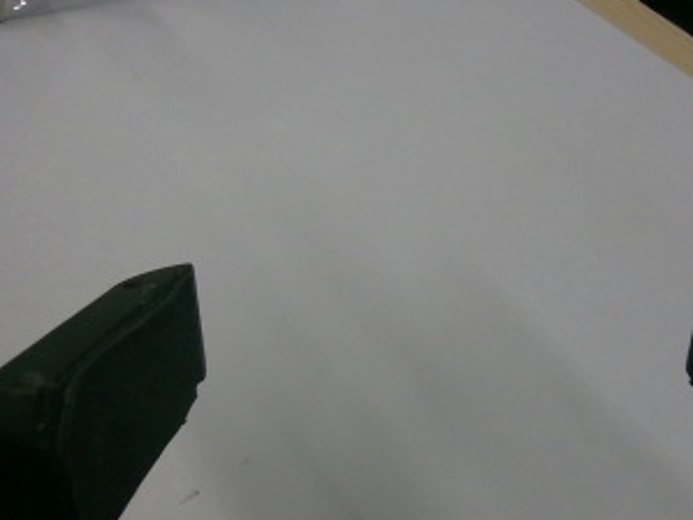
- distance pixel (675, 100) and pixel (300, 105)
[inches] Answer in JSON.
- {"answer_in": 9.4}
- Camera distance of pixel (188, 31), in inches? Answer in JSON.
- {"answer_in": 11.3}
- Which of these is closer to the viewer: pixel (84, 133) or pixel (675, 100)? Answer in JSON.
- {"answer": "pixel (84, 133)"}
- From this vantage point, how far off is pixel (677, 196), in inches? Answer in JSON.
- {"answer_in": 10.1}
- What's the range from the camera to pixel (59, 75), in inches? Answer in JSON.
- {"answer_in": 10.2}
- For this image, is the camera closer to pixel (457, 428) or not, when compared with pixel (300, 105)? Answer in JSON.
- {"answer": true}
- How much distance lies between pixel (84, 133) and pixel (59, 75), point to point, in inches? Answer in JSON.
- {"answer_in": 1.7}
